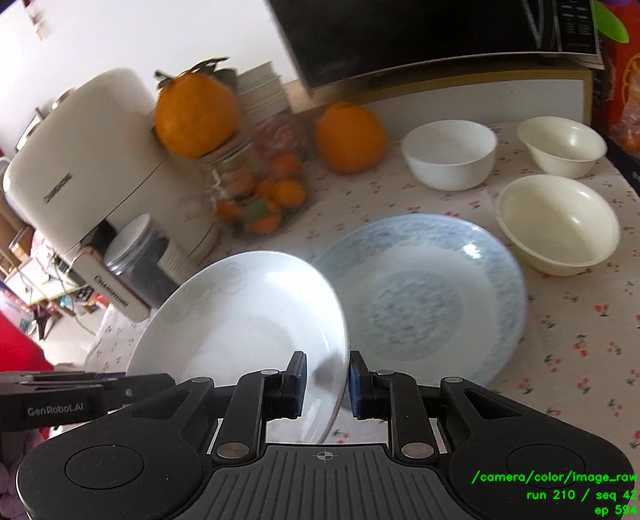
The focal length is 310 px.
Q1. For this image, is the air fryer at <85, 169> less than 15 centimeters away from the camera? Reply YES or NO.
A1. NO

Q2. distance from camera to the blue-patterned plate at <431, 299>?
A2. 23.8 centimeters

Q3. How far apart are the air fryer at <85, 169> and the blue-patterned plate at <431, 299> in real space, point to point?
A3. 37.3 centimeters

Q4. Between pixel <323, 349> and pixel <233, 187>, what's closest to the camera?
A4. Pixel <323, 349>

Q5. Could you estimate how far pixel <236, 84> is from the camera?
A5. 34.0 centimeters

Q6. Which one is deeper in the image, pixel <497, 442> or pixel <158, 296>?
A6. Pixel <158, 296>

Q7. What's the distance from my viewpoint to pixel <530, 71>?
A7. 33.7 centimeters

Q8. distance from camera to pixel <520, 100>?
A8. 37.4 centimeters

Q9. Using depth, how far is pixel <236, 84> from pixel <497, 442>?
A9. 41.3 centimeters

